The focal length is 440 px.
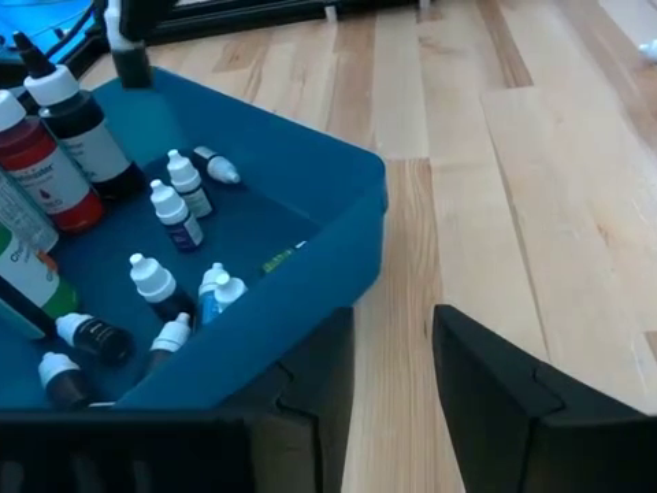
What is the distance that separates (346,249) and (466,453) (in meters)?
0.134

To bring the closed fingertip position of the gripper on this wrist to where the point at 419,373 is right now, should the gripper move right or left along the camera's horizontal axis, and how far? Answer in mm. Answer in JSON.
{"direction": "right", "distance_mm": 26}

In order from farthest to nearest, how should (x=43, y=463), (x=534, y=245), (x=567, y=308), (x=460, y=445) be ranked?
(x=534, y=245) → (x=567, y=308) → (x=460, y=445) → (x=43, y=463)

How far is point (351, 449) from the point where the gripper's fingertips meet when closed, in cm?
10.5

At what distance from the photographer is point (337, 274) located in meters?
0.213

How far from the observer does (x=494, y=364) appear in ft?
0.235

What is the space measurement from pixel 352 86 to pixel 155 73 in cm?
16.3

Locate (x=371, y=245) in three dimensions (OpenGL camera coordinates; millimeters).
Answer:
(22, 0, -225)

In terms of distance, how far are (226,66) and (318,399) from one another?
0.487m

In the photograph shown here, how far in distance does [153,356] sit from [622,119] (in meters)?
0.330

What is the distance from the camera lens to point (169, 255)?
0.972 ft

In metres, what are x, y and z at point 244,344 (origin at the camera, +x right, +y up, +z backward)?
(-0.034, -0.040, -0.185)

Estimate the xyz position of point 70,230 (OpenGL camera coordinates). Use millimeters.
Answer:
(-184, 11, -328)

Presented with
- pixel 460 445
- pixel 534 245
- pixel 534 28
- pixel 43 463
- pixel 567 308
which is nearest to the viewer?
pixel 43 463

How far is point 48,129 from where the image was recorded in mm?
302

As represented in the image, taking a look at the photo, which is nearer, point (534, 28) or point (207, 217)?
point (207, 217)

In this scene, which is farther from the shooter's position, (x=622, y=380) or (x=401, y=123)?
(x=401, y=123)

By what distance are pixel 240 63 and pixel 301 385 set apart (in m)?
0.477

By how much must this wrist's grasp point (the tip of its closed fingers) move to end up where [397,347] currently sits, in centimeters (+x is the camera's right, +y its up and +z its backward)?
(1.7, -3.0, -10.8)

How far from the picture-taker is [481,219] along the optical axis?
0.261 meters

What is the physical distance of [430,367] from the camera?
20.5 cm

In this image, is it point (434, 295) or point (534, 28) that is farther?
point (534, 28)

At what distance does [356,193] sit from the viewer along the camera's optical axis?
23.6cm

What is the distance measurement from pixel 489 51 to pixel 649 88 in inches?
5.41

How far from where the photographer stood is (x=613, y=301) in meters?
0.206

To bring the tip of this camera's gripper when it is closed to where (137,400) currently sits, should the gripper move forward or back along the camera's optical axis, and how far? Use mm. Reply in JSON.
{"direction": "forward", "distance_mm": 49}

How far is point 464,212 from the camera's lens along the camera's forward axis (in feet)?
0.876
